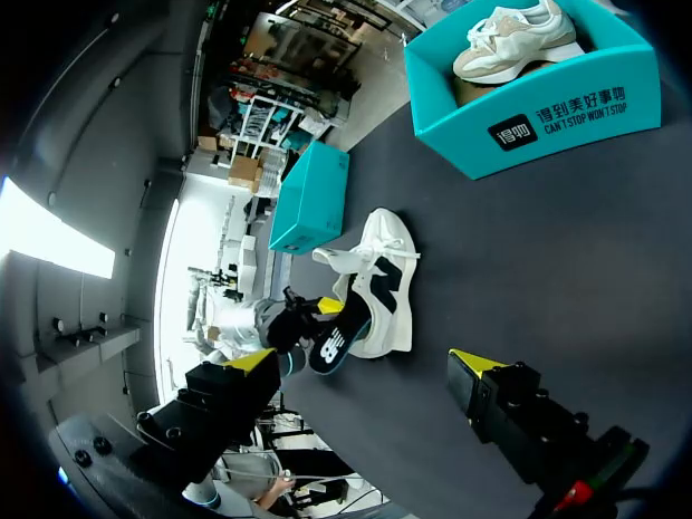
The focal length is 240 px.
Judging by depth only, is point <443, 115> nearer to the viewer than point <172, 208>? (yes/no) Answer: Yes
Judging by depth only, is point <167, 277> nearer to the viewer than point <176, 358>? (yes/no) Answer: No
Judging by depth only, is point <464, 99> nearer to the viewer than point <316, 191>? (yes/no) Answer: Yes
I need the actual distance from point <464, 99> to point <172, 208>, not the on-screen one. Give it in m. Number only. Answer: 5.32
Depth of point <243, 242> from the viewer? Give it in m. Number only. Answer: 2.54
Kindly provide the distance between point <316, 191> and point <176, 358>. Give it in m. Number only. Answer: 2.34
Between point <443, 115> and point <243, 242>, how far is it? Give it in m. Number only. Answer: 2.60
